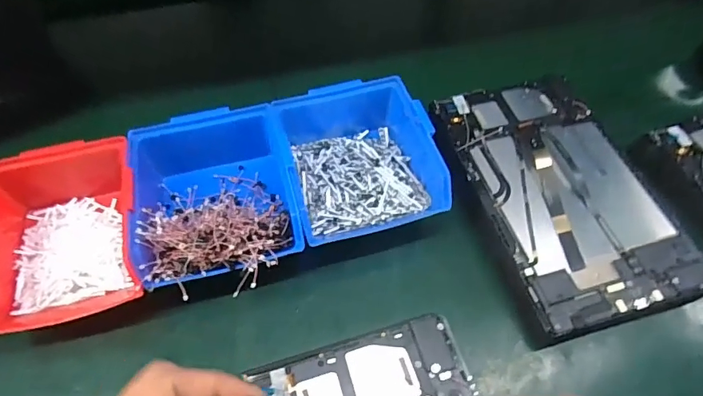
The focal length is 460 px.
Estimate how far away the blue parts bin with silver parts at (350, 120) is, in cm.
40.6
